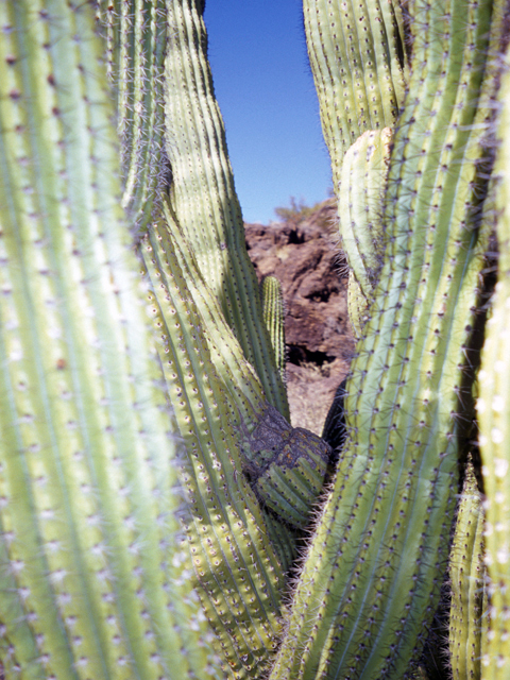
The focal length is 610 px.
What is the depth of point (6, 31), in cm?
77.3
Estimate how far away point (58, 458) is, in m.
0.798
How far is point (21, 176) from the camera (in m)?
0.792
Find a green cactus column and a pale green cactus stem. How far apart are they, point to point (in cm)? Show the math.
Green cactus column: pixel (363, 217), depth ≈ 139.5 cm
Pale green cactus stem: pixel (215, 478), depth ≈ 127.3 cm
Offset across the image ≈ 66.2 cm
Depth offset = 139.5 - 127.3 = 12.2 cm
Distance = √(offset across the image² + depth offset²) = √(66.2² + 12.2²) = 67.3 cm
